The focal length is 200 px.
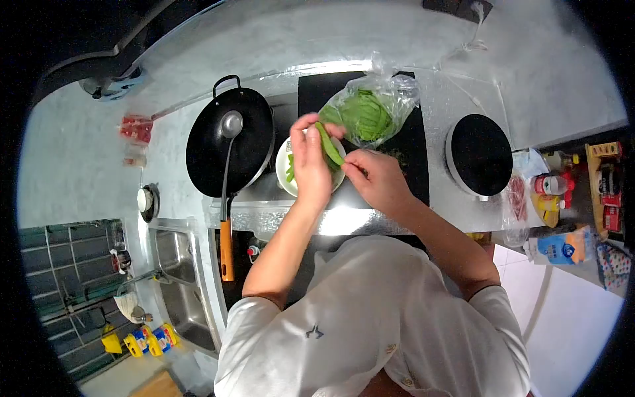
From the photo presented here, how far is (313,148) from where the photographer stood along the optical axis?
0.287 metres

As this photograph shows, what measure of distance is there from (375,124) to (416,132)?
11.8cm

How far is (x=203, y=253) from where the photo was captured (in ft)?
2.321

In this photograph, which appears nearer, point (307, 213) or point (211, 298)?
point (307, 213)

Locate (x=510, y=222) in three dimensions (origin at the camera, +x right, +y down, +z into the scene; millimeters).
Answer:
(657, 70, 506)

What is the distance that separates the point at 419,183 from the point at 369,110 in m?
0.229

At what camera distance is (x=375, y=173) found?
0.939ft

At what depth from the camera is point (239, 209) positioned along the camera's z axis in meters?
0.681

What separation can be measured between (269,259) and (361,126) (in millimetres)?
387

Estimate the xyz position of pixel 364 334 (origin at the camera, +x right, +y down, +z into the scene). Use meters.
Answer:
(0.041, 0.149, 0.194)

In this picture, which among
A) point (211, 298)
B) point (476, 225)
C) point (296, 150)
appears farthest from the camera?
point (211, 298)

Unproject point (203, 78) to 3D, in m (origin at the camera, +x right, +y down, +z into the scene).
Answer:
(-0.477, -0.480, 0.563)

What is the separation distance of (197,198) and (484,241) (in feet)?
5.746

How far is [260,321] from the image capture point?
0.252 metres

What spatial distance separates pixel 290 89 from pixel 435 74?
52.6cm

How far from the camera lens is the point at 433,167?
1.907ft

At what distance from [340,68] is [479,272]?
705mm

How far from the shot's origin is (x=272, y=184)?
2.131ft

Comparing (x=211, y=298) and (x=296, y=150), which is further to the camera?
(x=211, y=298)

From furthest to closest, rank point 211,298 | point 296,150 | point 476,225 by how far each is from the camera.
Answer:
1. point 211,298
2. point 476,225
3. point 296,150

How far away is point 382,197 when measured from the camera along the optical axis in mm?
291

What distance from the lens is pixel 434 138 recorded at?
56.7 centimetres
